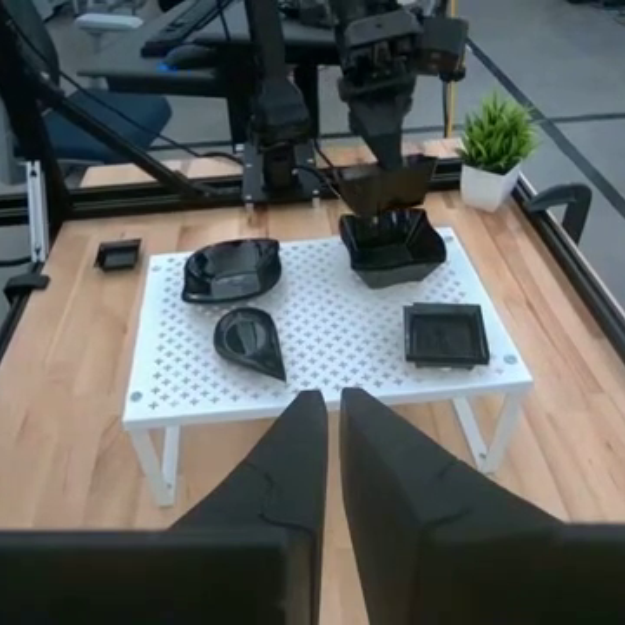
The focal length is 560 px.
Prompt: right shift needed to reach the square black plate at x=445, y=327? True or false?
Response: true

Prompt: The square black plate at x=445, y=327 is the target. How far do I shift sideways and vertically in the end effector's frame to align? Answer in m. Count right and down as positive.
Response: 0.121, 0.114

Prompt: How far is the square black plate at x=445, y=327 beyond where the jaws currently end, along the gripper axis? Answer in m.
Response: 0.331

